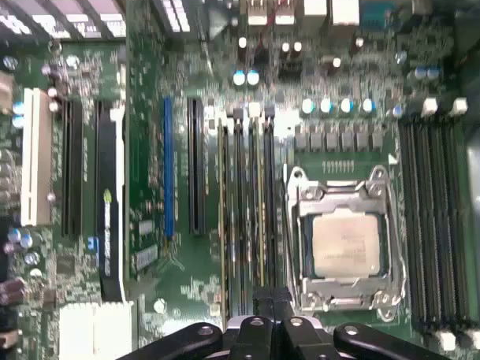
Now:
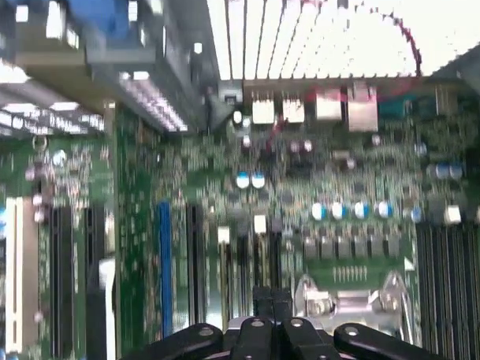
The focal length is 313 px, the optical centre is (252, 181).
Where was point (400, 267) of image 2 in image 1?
[385, 161]
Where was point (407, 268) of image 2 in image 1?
[391, 162]
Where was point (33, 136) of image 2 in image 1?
[49, 41]
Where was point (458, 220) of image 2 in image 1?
[434, 109]
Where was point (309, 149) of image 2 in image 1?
[299, 49]
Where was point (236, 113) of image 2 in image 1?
[233, 18]
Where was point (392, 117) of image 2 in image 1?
[374, 27]
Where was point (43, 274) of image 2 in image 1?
[55, 165]
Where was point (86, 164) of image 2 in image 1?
[97, 67]
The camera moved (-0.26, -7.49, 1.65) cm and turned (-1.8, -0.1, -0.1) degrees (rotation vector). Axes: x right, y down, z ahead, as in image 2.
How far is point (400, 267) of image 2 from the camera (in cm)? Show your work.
In image 1: (385, 161)
Lens distortion: small
Corrected for the turn = (385, 161) rotated by (1.8, 0.1, 0.1) degrees = (386, 151)
Shift in y = 151 - 267 = -116 px
Pixels from centre = 151 - 181 = -30 px
Depth = (focal length * move down - pixels from centre * move ahead) / shift = (313 * (-7.49) - (-30) * 1.65) / (-116) = (-2344.37 - (-49.5)) / (-116) = -2294.87 / (-116) = 19.8 cm
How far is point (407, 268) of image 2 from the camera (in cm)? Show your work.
In image 1: (391, 162)
Lens distortion: small
Corrected for the turn = (391, 162) rotated by (1.8, 0.1, 0.1) degrees = (392, 152)
Shift in y = 152 - 268 = -116 px
Pixels from centre = 152 - 181 = -29 px
Depth = (focal length * move down - pixels from centre * move ahead) / shift = (313 * (-7.49) - (-29) * 1.65) / (-116) = (-2344.37 - (-47.85)) / (-116) = -2296.52 / (-116) = 19.8 cm
